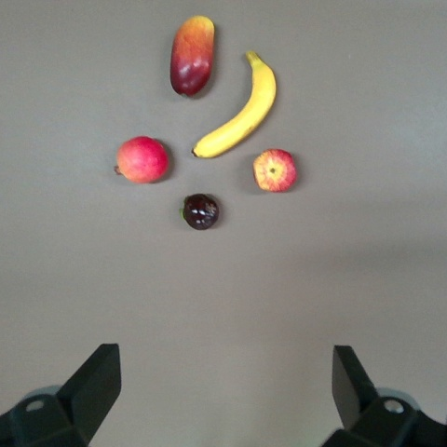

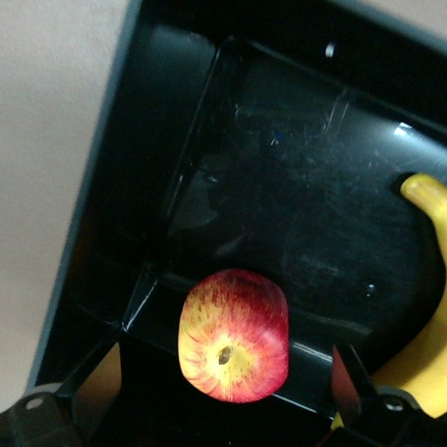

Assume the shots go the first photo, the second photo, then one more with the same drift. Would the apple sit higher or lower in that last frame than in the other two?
Lower
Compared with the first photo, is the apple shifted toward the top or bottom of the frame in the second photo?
Bottom
